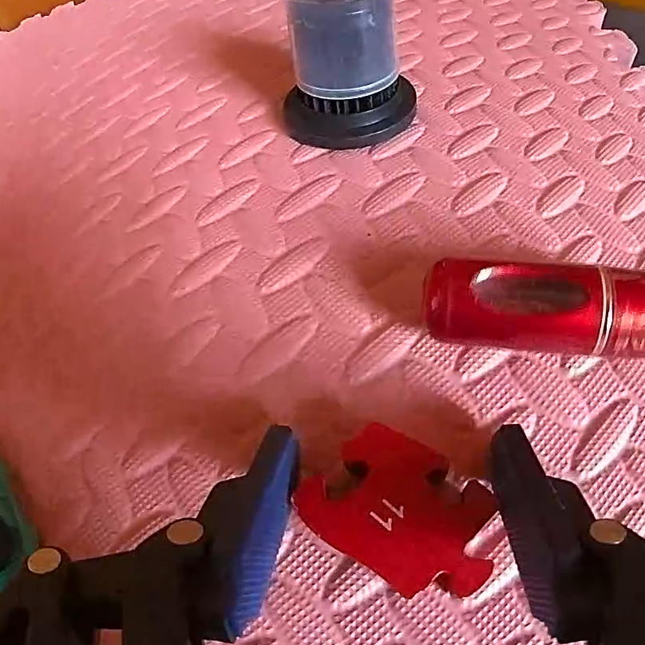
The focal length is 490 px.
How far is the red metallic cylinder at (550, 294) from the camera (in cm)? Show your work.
Physical size ≈ 2.3 cm
Edge pixels: (547, 351), (553, 264)
Size in the image = √((553 - 547)² + (351 - 264)²) = 87 px
Distance from the camera = focal length · physical size / size in the image = 490 · 2.3 / 87 = 13.0 cm
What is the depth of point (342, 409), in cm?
13.4
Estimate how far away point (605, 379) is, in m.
0.14
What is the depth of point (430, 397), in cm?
13.5
